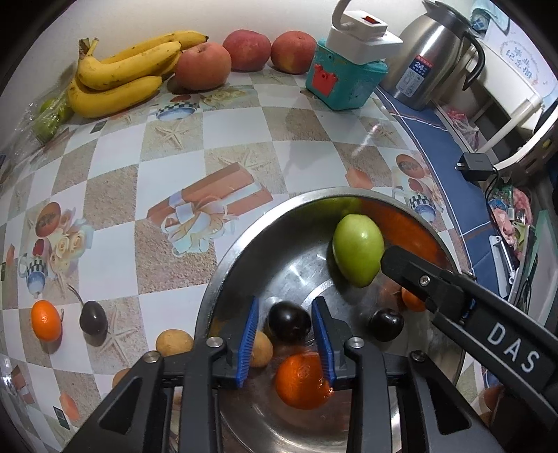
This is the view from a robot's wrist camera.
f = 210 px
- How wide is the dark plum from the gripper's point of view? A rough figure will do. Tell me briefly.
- Just about 3cm.
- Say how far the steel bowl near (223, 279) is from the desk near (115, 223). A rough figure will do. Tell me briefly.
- About 12cm.
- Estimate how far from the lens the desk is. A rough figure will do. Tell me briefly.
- About 14cm from the camera.
